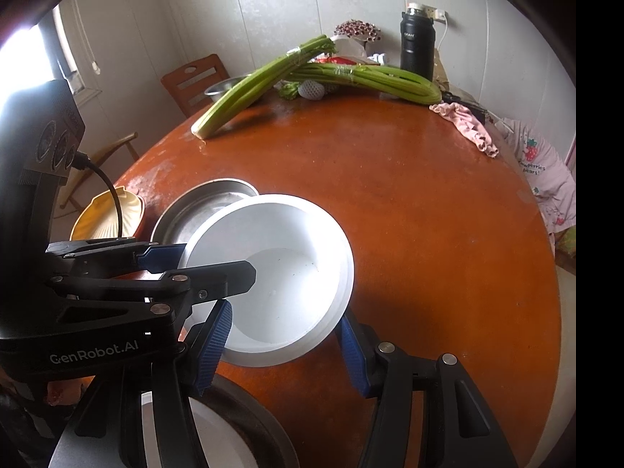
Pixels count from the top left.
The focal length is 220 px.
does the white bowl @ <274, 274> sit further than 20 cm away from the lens no
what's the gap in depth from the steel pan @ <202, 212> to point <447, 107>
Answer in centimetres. about 4.0 cm
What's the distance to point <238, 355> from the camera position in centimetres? about 9.9 cm
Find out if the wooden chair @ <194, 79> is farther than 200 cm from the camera no
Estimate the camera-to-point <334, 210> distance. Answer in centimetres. about 23.5 cm
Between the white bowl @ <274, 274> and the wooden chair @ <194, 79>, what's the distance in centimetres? about 130.7 cm
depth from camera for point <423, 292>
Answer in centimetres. about 16.8 cm
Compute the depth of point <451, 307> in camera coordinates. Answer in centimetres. about 15.3 cm
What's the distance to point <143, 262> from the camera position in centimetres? about 12.3 cm
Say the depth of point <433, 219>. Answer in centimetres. about 20.8 cm
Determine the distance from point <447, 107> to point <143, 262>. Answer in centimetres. about 56.2 cm
